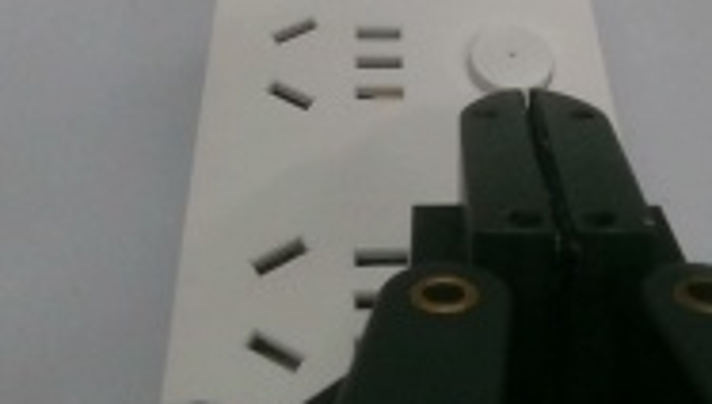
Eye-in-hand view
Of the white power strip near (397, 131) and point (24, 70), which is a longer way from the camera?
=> point (24, 70)
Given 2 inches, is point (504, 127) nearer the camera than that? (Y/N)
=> N
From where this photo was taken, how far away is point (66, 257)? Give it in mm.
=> 155 millimeters
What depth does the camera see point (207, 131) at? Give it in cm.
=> 13.1 centimeters
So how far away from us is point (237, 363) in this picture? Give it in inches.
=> 4.4 inches
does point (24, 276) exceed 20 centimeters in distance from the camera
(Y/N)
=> N
